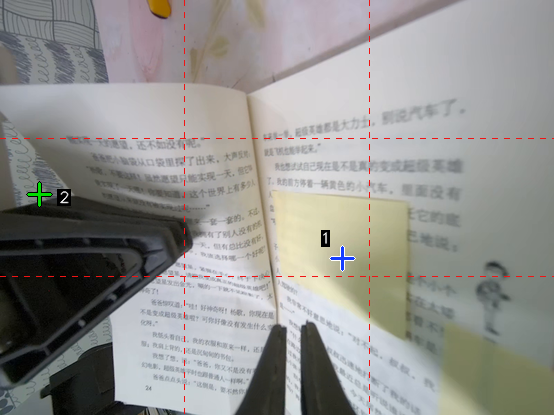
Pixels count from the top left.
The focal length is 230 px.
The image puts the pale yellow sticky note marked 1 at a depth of 10.5 centimeters.
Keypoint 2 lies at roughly 47.0 centimeters from the camera.
